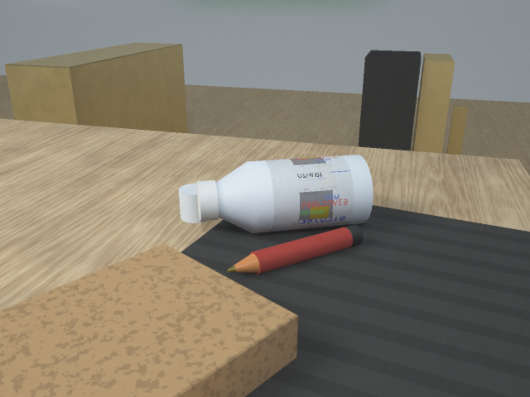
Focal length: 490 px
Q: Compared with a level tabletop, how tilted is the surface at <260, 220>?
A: 73°
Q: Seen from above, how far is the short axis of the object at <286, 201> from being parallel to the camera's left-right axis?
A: 78°
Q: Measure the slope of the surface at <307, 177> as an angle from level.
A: 43°
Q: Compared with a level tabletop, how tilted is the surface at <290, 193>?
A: 67°
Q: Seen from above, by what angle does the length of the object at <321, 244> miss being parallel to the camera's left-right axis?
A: 30°
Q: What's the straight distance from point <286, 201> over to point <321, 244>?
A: 4 centimetres
